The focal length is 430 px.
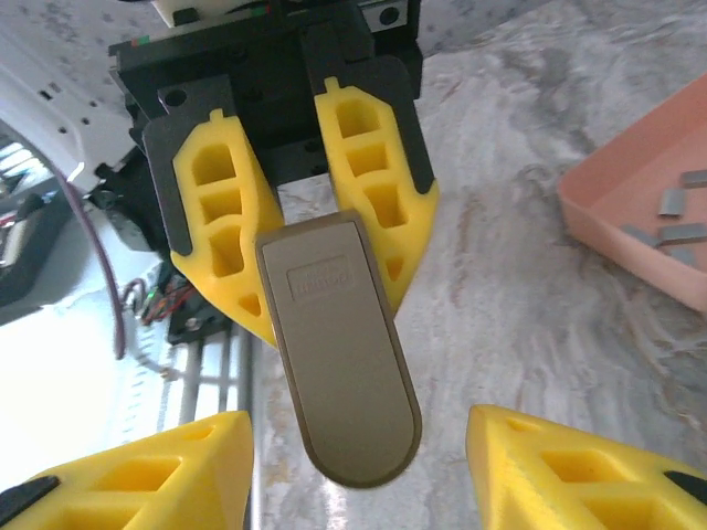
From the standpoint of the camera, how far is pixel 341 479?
9.4 cm

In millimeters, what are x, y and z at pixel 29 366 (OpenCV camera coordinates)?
(-376, 116, 493)

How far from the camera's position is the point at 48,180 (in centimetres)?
72.1

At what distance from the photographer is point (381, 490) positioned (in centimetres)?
26.3

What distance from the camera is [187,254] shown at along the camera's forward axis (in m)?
0.111

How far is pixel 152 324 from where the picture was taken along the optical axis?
17.81 inches

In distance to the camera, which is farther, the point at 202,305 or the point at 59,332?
the point at 59,332

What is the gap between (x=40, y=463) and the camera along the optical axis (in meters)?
0.387

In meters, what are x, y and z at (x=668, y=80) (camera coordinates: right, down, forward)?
(0.291, -0.172, 0.396)

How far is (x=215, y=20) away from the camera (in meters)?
0.123

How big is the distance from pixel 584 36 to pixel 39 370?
2.390ft

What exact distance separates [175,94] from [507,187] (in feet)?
1.072

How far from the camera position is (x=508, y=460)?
0.231 feet

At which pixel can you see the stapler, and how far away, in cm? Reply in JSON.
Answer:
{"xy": [337, 342], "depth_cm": 9.8}

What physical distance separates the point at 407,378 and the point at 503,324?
22.7cm

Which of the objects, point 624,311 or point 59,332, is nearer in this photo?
point 624,311

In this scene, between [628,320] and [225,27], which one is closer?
[225,27]

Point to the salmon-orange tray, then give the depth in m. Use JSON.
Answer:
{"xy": [602, 226], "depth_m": 0.276}
